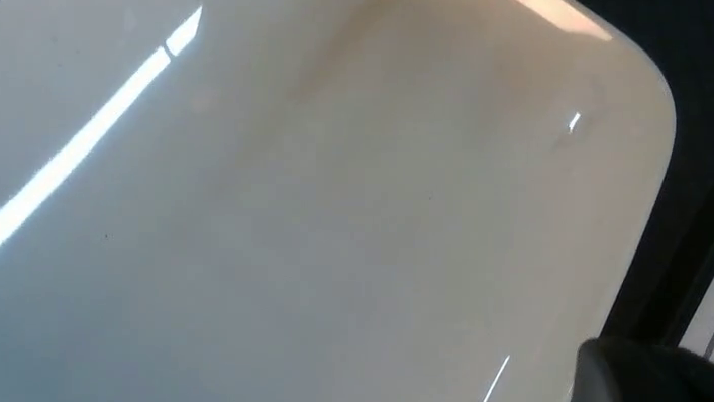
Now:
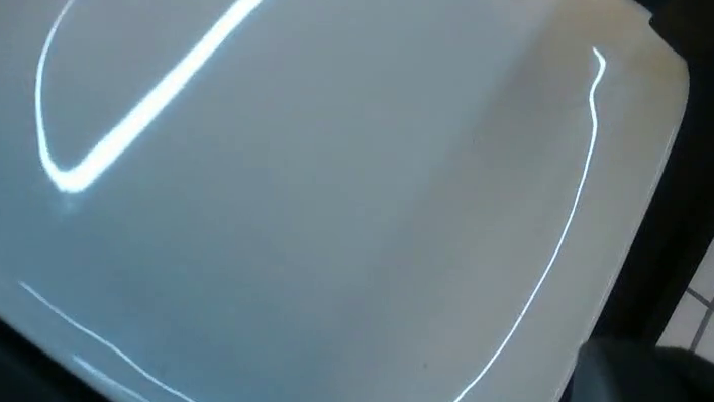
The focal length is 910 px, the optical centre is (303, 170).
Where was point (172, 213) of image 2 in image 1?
[76, 300]
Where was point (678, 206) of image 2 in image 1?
[661, 257]
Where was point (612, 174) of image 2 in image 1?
[587, 226]
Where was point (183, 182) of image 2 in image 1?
[89, 262]
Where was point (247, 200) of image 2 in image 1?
[166, 279]
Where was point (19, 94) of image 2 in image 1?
out of view
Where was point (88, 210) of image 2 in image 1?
out of view
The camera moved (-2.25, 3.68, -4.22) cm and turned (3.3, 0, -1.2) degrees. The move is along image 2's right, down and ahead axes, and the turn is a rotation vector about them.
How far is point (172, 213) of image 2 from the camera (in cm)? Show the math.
Match in image 1: (76, 300)
Lens distortion: small
Corrected for the turn = (76, 300) rotated by (-3.3, 0, 1.2) degrees = (71, 349)
Shift in y = 349 - 213 = 136 px
Pixels from centre = 349 - 170 = 179 px
Depth = (focal length × move down - pixels from centre × move ahead) / shift = (910 × 3.68 - 179 × (-4.22)) / 136 = (3348.8 - (-755.38)) / 136 = 4104.18 / 136 = 30.2 cm
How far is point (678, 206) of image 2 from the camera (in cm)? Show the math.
Match in image 1: (661, 257)
Lens distortion: small
Corrected for the turn = (661, 257) rotated by (-3.3, 0, 1.2) degrees = (661, 318)
Shift in y = 318 - 206 = 112 px
Pixels from centre = 318 - 170 = 148 px
Depth = (focal length × move down - pixels from centre × move ahead) / shift = (910 × 3.68 - 148 × (-4.22)) / 112 = (3348.8 - (-624.56)) / 112 = 3973.36 / 112 = 35.5 cm
